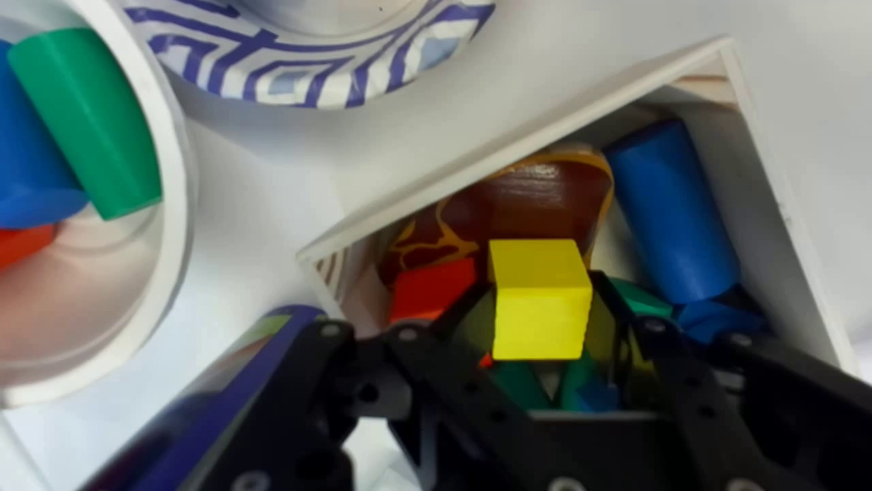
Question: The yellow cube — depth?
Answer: In this image, the depth of the yellow cube is roughly 15.1 cm.

